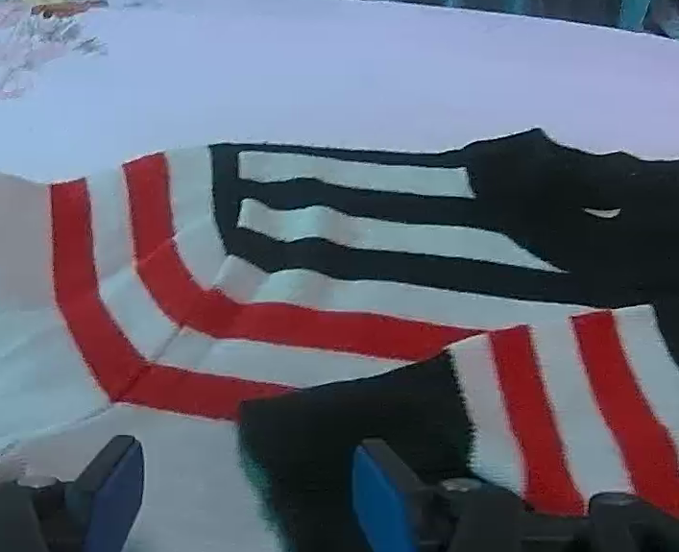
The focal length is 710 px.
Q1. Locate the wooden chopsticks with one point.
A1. Not in frame.

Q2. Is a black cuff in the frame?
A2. Yes.

